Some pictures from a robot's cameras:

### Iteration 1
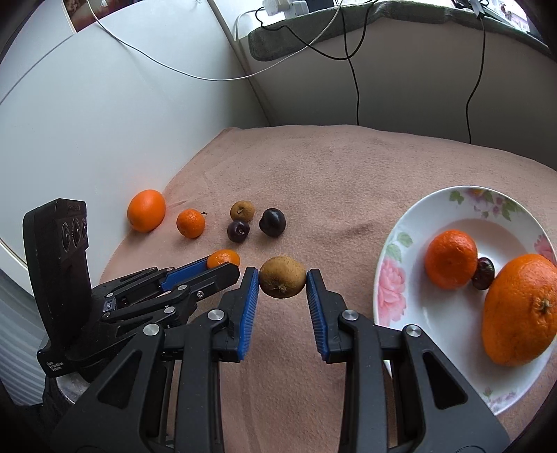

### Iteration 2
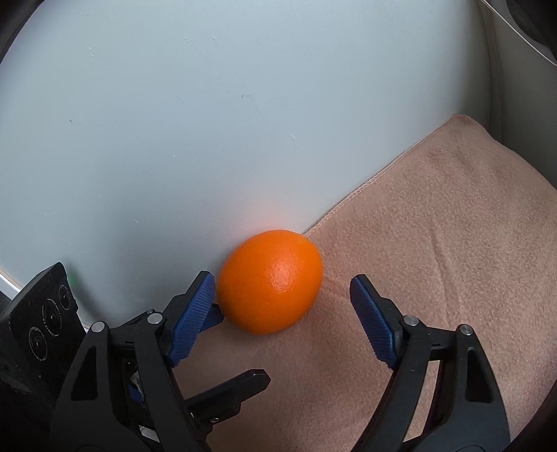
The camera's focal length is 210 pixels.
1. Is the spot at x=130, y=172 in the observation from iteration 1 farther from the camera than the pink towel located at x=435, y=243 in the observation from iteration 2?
Yes.
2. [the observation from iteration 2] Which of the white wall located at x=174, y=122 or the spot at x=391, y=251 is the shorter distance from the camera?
The white wall located at x=174, y=122.
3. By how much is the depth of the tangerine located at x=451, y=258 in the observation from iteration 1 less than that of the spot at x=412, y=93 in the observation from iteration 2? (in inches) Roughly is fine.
1 in.
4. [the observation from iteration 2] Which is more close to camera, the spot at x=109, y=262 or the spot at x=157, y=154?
The spot at x=157, y=154.
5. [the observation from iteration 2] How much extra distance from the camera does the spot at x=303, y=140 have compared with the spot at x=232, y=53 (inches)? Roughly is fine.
Around 2 in.
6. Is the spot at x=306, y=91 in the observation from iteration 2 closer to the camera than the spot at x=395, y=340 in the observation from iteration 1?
No.
